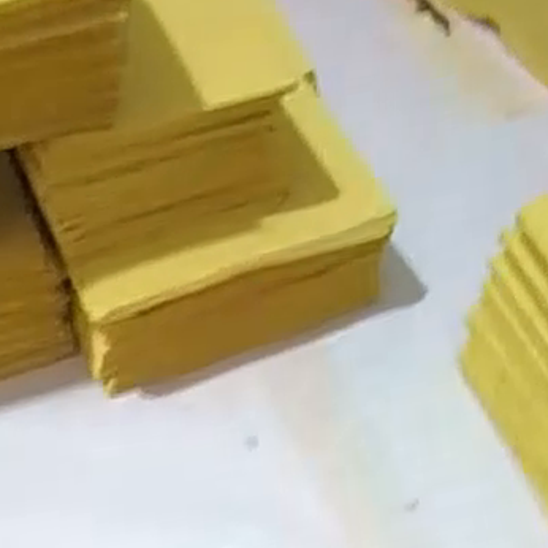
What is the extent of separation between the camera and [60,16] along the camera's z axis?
0.46 metres

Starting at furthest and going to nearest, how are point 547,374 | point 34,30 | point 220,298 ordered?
point 220,298, point 547,374, point 34,30

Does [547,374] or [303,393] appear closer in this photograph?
[547,374]

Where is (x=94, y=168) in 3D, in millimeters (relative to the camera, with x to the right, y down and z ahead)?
(-82, -49, 533)

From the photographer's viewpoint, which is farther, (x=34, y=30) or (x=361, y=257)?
(x=361, y=257)

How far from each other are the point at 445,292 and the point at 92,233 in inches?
8.61

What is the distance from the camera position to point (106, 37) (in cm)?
47.9

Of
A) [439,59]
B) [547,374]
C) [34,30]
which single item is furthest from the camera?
[439,59]

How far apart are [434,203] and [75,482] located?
0.942ft

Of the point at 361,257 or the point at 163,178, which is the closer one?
the point at 163,178

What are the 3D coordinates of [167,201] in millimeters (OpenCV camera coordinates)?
(-52, -35, 561)

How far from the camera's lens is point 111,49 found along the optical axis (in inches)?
19.12

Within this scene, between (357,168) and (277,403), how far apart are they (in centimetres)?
12.9

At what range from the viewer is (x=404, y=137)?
735 mm

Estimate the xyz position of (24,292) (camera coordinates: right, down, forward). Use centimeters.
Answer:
(-12.2, 0.8, 57.4)

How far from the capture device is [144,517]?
53.5 cm

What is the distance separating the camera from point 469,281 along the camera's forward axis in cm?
67.0

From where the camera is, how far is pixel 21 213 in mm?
547

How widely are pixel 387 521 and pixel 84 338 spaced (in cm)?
17.2

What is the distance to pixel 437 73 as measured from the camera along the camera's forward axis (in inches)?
30.83

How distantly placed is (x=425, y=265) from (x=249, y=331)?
127 millimetres

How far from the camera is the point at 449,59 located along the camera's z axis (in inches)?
31.73
